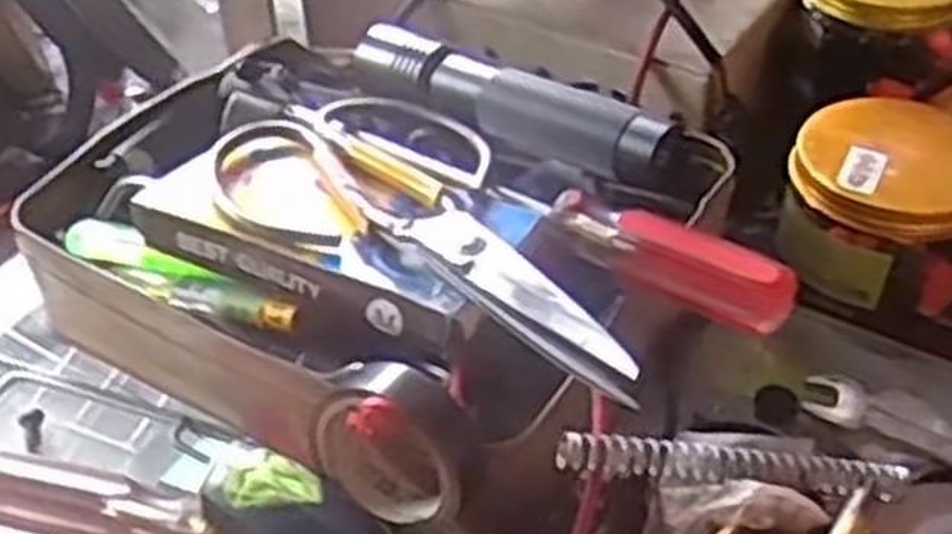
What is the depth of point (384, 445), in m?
0.374
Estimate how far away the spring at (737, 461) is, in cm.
39.0
